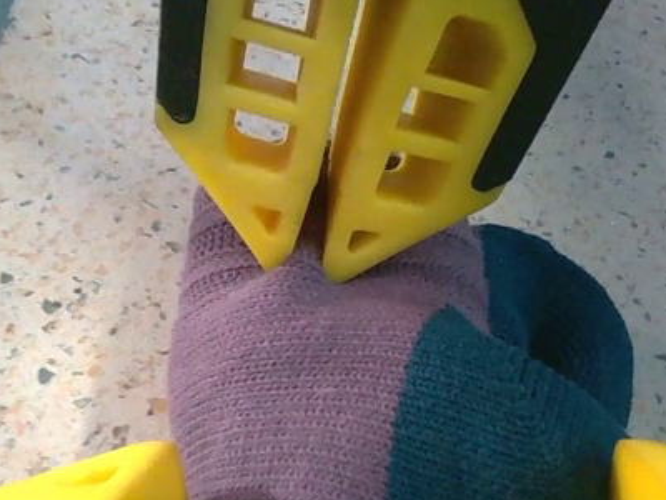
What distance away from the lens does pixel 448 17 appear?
0.282 ft

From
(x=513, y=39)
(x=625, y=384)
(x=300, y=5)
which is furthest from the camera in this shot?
(x=300, y=5)

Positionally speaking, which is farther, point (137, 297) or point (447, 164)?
point (137, 297)

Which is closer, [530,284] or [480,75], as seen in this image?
[480,75]

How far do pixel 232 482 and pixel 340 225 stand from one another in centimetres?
4.3

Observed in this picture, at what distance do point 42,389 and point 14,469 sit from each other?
0.65 inches

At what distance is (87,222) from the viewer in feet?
0.547

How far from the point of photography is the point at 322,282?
11.5 centimetres

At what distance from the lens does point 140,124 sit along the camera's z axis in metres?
0.187

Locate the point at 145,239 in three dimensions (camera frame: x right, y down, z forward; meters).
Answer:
(-0.046, -0.003, 0.167)

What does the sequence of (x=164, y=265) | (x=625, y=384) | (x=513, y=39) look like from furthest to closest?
(x=164, y=265) → (x=625, y=384) → (x=513, y=39)

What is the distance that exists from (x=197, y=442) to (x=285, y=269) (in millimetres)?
32

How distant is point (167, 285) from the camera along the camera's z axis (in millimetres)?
160

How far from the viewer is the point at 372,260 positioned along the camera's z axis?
0.115m

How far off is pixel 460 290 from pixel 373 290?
0.057 feet

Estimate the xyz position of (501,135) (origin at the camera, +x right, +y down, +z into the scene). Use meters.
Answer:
(0.026, -0.017, 0.098)

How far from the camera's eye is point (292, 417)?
9.8cm

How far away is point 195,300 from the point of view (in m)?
0.127

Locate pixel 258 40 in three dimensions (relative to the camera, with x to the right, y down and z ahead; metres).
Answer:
(-0.010, -0.029, 0.091)

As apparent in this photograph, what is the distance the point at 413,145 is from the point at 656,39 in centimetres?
20.8

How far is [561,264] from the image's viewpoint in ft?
0.493
